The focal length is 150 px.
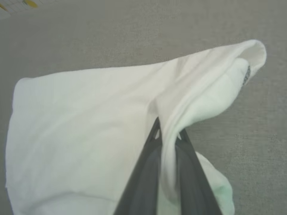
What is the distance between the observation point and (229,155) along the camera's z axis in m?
0.159

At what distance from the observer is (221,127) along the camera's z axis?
170 mm

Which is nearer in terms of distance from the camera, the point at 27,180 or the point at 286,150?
the point at 286,150

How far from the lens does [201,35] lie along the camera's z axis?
223mm

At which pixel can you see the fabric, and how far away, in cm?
(96, 119), 21.2 cm

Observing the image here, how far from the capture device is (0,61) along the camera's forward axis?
0.364m

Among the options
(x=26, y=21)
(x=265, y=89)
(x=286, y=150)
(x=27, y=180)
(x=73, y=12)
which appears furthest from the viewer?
(x=26, y=21)

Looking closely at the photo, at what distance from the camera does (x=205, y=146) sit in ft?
0.557

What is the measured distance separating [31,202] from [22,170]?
4.8cm

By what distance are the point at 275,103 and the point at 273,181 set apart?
0.295 feet

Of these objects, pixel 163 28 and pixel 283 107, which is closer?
pixel 283 107

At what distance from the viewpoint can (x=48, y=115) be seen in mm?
238

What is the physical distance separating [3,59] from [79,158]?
1.100 feet

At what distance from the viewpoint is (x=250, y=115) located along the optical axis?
0.536 ft

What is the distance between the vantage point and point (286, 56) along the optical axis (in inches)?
6.81

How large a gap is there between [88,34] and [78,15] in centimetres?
7.8

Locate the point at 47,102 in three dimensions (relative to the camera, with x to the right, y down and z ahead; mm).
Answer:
(-148, -8, 245)

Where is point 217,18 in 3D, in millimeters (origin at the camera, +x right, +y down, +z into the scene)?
(122, -149, 229)
